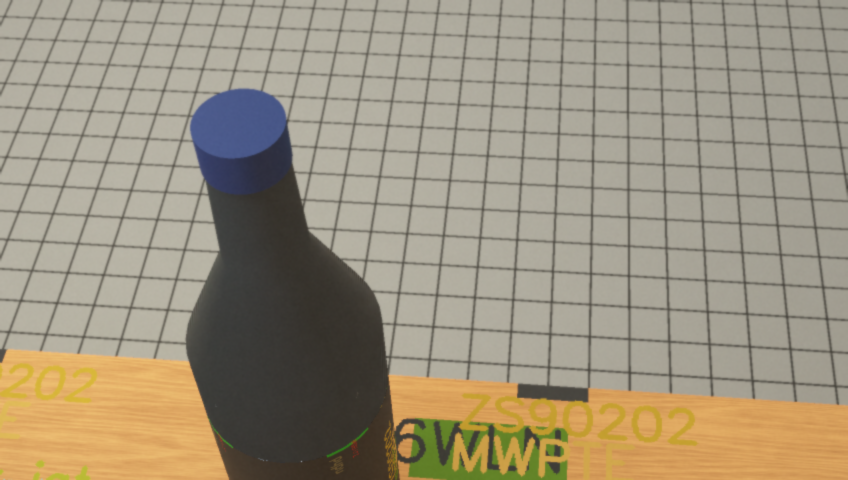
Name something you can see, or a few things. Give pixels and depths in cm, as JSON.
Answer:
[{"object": "bottle", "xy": [282, 316], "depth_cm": 42.5}]

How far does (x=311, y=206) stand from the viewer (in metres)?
1.698

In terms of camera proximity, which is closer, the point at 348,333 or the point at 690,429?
the point at 348,333

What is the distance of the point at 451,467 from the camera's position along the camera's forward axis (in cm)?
63.6

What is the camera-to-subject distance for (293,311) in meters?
0.426

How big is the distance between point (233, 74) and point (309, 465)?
145.4 cm

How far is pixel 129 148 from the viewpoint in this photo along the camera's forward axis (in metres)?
1.779

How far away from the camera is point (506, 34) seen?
1.902m

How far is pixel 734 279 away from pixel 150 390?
3.544 ft

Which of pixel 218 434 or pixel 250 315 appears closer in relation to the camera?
pixel 250 315

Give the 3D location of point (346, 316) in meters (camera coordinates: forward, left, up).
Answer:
(0.444, 0.028, -0.028)

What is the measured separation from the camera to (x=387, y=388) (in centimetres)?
49.4

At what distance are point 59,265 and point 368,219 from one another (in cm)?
42.4

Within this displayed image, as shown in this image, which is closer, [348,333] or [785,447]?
[348,333]

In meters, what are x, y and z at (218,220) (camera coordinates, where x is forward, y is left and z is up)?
(0.400, 0.068, 0.006)

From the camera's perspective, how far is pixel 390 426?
1.688 ft

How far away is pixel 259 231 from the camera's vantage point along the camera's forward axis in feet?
1.303

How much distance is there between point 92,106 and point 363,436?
146.1 cm
